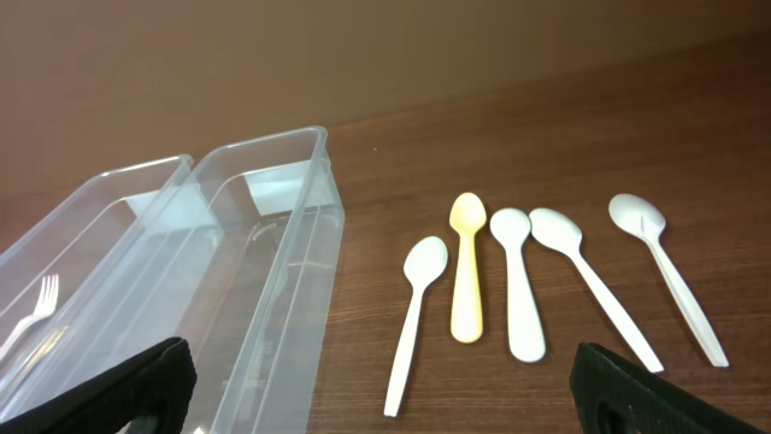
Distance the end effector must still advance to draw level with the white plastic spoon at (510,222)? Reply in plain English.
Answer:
It's 23.8 centimetres.
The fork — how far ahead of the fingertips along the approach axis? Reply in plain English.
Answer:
22.2 centimetres or so.
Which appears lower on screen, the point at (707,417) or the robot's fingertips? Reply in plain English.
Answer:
The point at (707,417) is lower in the photo.
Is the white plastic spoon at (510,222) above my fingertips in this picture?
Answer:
Yes.
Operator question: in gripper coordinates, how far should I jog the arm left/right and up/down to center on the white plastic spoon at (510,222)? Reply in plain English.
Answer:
It's 11.0 centimetres to the right and 7.6 centimetres down in the gripper's frame.
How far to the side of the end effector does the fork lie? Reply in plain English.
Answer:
30.7 centimetres to the left or so.
